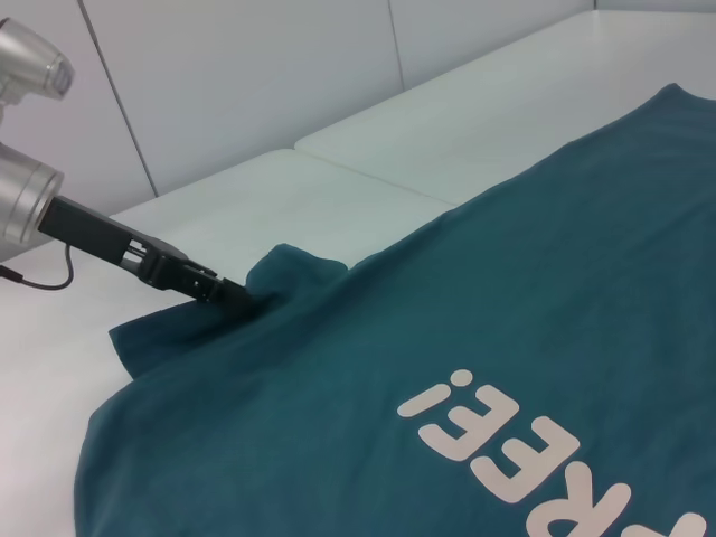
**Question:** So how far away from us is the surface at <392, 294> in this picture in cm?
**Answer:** The depth of the surface at <392, 294> is 52.3 centimetres.

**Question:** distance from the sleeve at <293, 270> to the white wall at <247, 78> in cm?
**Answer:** The 3D distance between the sleeve at <293, 270> and the white wall at <247, 78> comes to 40.4 centimetres.

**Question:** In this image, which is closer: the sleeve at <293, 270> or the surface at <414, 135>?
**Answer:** In the depth comparison of the sleeve at <293, 270> and the surface at <414, 135>, the closer one is the sleeve at <293, 270>.

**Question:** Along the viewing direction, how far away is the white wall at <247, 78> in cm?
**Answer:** The camera sees the white wall at <247, 78> at a depth of 87.5 centimetres.

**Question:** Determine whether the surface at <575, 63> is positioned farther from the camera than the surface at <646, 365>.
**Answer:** yep

